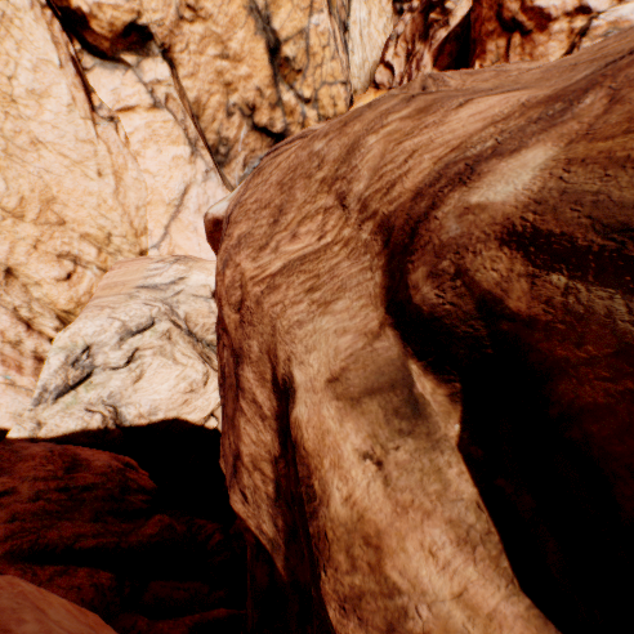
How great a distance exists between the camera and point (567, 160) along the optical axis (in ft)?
11.0

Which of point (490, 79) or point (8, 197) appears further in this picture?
point (8, 197)

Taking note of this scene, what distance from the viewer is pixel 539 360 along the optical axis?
9.56 ft

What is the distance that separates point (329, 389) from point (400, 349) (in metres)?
0.87

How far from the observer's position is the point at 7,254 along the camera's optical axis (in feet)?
51.7

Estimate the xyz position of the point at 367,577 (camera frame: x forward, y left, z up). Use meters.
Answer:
(3.37, -0.42, -2.15)

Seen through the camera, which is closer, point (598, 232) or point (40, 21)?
point (598, 232)

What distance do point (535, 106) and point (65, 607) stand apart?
22.4ft

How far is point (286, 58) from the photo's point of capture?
2550 cm

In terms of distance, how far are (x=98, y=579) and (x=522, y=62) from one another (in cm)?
1648

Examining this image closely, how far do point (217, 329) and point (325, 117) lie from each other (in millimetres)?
25016

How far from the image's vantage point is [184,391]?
1629 centimetres

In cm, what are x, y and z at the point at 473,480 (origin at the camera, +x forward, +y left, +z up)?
(352, -134, -140)

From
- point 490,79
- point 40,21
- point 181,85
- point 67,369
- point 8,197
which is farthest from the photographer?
point 181,85

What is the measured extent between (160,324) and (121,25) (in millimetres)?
14642

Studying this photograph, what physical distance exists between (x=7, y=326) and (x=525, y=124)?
56.7 feet

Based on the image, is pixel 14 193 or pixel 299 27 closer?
pixel 14 193

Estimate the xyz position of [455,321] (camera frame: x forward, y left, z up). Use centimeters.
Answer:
(361, -121, -4)

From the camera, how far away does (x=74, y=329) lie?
14.5 meters

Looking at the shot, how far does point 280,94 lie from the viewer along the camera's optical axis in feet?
86.7

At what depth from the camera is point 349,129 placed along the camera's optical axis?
20.2 feet

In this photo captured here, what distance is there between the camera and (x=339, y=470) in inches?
157

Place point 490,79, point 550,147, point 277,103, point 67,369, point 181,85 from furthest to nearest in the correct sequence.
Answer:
point 277,103 → point 181,85 → point 67,369 → point 490,79 → point 550,147
